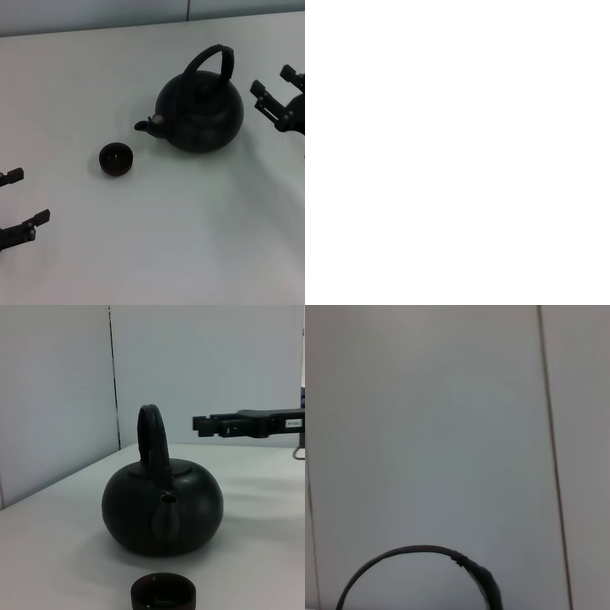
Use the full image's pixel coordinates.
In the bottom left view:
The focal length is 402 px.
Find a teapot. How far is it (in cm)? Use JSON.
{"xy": [163, 514], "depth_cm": 37.7}
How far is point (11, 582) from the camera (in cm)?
40.5
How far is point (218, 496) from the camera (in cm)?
42.1
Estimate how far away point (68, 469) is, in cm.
78.5
